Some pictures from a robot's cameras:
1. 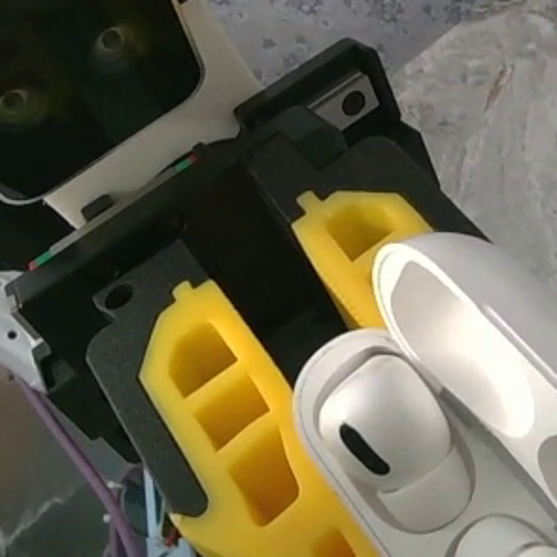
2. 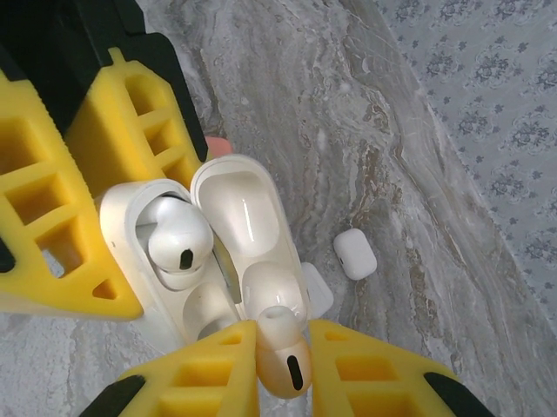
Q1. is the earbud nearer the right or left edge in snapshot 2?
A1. Left.

